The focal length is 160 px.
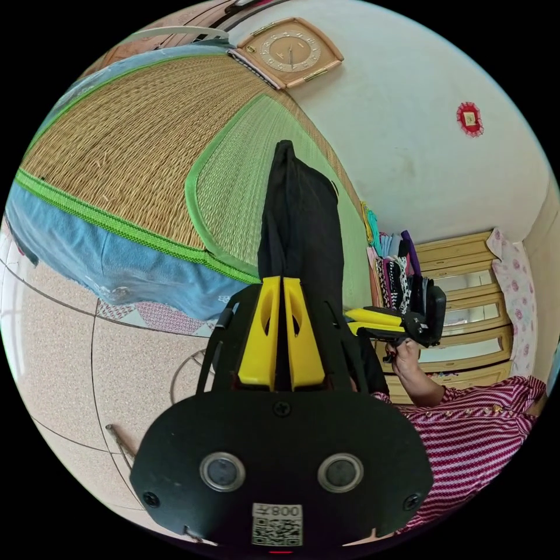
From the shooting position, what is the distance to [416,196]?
1.508 meters

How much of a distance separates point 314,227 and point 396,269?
1250 millimetres

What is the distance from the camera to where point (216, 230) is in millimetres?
279

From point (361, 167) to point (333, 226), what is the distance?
1.502 metres

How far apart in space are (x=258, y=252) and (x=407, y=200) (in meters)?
2.414

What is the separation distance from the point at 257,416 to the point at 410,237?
322.5 centimetres

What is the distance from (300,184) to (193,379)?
1275mm

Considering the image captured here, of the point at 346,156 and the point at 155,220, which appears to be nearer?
the point at 155,220

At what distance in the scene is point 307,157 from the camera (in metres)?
0.782

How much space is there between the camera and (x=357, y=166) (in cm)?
144.8

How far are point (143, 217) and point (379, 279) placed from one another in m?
1.660

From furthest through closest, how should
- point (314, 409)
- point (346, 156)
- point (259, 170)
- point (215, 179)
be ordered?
point (346, 156)
point (259, 170)
point (215, 179)
point (314, 409)

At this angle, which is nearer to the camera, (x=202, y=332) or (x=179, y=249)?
(x=179, y=249)

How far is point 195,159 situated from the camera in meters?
0.259

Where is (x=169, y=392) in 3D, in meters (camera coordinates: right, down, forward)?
(-0.730, 0.690, 0.769)

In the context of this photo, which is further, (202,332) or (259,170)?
(202,332)

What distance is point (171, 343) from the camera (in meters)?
0.856

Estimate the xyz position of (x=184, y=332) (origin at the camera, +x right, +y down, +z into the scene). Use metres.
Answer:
(-0.639, 0.302, 0.927)

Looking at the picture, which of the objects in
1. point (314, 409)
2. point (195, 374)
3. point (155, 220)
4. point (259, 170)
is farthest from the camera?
point (195, 374)

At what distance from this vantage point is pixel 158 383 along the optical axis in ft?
2.415

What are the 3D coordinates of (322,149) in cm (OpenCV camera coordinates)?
(34.7, -115.9, 107.9)

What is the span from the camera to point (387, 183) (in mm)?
1521

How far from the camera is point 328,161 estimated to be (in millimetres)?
1136
